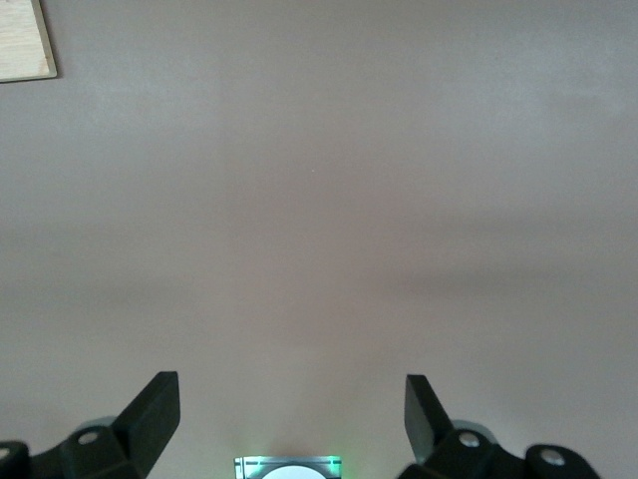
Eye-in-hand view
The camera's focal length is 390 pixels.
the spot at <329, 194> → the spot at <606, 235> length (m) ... 0.441
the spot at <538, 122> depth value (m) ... 0.553
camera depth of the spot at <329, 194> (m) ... 0.577
